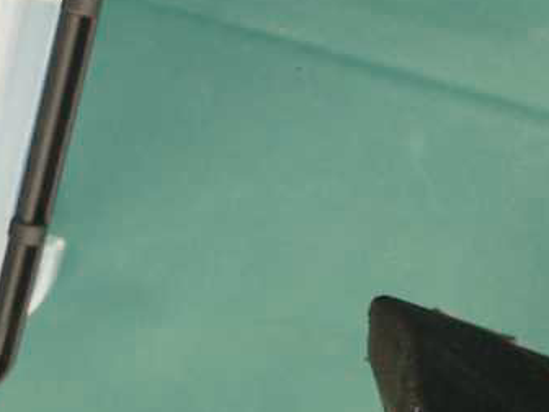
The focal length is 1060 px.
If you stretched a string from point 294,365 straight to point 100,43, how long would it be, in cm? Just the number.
13.3
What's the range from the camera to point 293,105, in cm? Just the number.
36.5
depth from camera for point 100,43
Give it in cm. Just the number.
36.5
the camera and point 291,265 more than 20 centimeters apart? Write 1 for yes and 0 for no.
1
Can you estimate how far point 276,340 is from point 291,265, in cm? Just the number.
2.9
